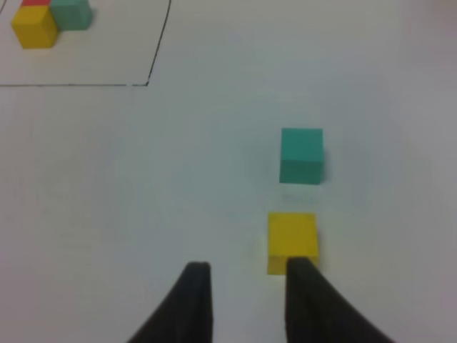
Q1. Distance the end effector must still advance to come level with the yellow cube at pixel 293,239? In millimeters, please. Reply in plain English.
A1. Along the tool axis, the yellow cube at pixel 293,239 sits beyond the tool tip by 210 mm.

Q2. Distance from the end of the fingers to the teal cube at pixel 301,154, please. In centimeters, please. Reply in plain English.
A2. The distance separating the teal cube at pixel 301,154 from the fingertips is 30.0 cm.

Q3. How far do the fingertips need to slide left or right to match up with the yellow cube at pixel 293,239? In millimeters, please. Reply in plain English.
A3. Lining my fingers up with the yellow cube at pixel 293,239 takes a sideways move of 56 mm right.

